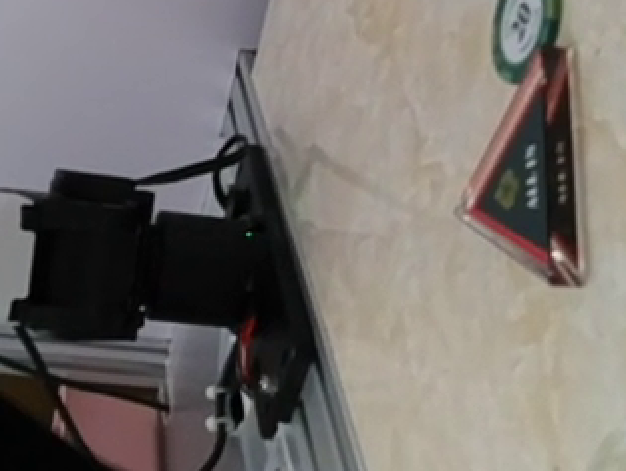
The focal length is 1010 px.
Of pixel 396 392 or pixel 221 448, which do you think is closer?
pixel 396 392

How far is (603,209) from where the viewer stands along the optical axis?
0.26 metres

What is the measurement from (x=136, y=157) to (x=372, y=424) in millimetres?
434

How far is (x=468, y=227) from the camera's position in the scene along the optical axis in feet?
1.11

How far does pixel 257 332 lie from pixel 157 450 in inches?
12.13

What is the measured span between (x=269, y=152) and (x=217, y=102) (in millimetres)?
155

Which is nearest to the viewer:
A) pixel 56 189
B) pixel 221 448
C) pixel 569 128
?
pixel 569 128

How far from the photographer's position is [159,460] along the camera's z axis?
81.1cm

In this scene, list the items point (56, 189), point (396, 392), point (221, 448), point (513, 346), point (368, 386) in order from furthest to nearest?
point (221, 448), point (56, 189), point (368, 386), point (396, 392), point (513, 346)

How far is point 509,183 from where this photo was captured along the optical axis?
0.978 feet

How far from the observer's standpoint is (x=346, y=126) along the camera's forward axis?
47.8 centimetres

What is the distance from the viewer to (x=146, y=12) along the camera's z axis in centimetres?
69.9

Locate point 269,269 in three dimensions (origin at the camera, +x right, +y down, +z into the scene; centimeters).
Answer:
(-2.3, 1.8, 53.6)

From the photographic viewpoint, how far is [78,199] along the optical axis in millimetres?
514

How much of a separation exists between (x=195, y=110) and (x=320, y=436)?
36.7 cm

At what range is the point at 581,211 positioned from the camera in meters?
0.27

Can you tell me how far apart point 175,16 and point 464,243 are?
1.390 feet

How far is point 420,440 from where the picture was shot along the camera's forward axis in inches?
14.04

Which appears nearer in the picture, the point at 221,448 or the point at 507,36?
the point at 507,36

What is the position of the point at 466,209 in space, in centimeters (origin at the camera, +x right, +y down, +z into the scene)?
(4.9, -0.8, 32.4)

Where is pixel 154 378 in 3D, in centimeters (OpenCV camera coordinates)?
(-13.7, 12.5, 87.0)

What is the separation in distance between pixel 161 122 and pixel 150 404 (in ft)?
0.80
